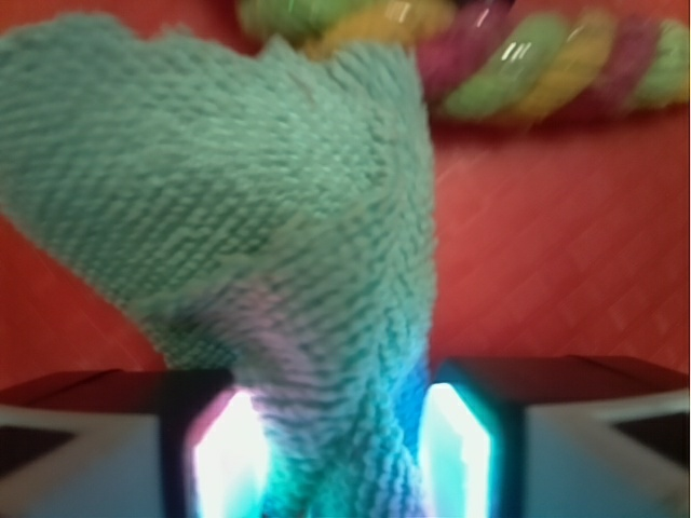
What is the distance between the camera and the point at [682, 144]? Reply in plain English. Looking through the camera, the point at [682, 144] is about 7.6 cm away.
